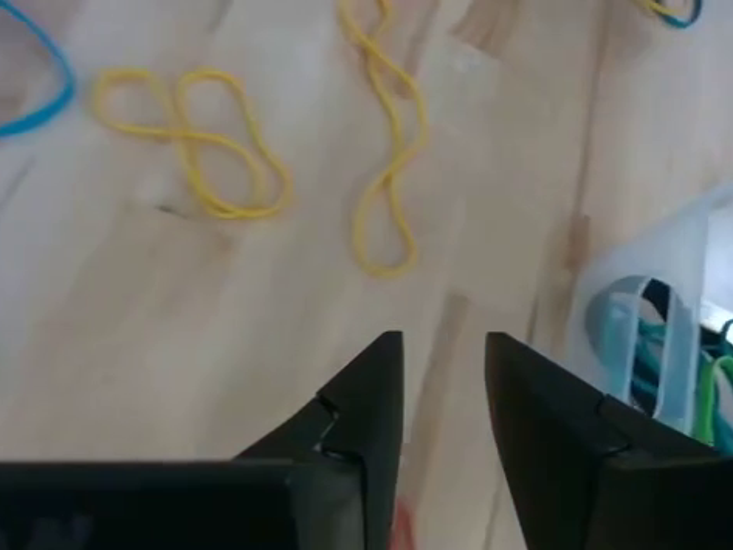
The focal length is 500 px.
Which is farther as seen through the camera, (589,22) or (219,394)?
(589,22)

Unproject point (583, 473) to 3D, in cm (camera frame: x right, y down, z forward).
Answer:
(2.8, 2.6, 6.3)

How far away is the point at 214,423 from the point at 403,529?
3.23 inches

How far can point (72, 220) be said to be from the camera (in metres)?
0.188

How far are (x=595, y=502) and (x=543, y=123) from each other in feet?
0.767

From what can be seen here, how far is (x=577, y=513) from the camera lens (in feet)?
0.215

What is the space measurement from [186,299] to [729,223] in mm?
296

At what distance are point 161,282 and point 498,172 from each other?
157 millimetres

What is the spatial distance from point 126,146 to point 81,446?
0.356 ft

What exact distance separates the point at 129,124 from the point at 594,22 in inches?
10.13

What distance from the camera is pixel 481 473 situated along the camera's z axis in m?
0.206

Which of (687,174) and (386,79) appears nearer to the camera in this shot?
(386,79)

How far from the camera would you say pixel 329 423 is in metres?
0.065

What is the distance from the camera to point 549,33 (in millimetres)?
273

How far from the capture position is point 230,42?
22.0cm

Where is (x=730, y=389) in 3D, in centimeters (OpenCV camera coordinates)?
(17.0, 5.4, 22.1)

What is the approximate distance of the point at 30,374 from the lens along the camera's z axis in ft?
0.571

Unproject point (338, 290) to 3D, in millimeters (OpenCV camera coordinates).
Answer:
(-11, 6, 208)

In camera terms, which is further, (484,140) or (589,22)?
(589,22)

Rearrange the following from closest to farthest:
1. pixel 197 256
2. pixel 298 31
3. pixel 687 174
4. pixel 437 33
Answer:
pixel 197 256 < pixel 298 31 < pixel 437 33 < pixel 687 174

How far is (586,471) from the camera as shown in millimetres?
63

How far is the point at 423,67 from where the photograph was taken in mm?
244

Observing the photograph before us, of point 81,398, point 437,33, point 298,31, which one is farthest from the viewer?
point 437,33
